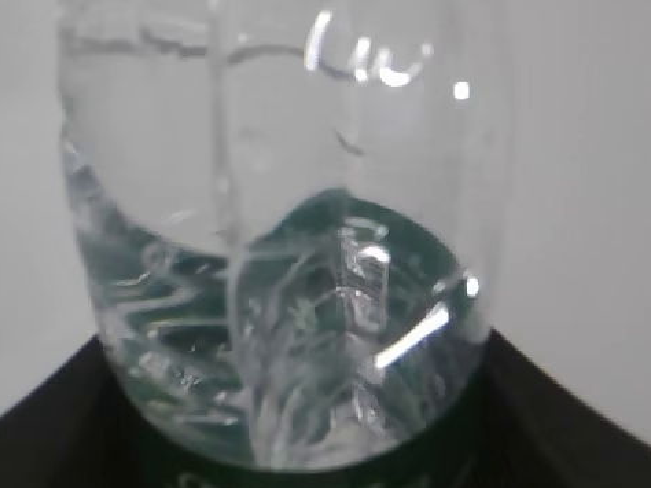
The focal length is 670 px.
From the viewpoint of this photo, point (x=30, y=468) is 7.3 cm away.
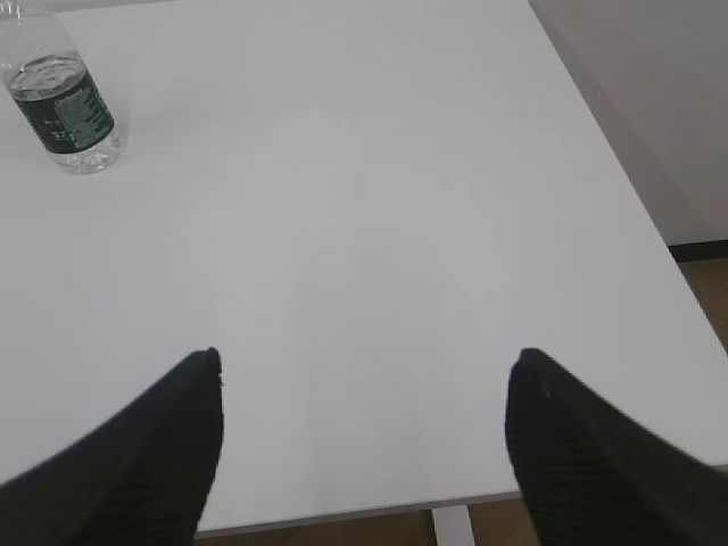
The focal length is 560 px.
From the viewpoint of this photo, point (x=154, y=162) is 48.3 cm away.
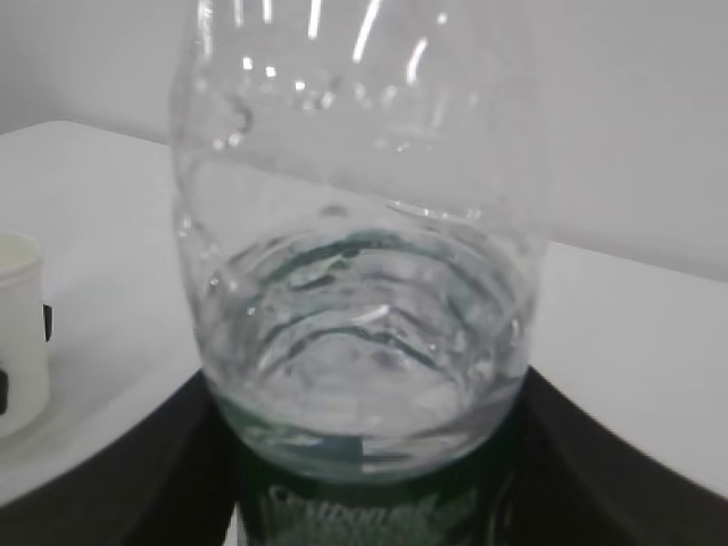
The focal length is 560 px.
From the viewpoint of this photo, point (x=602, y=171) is 42.8 cm away.
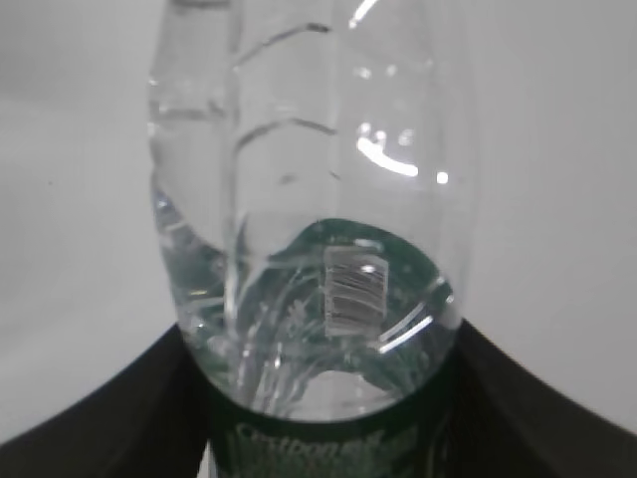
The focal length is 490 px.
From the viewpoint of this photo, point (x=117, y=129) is 30.5 cm away.
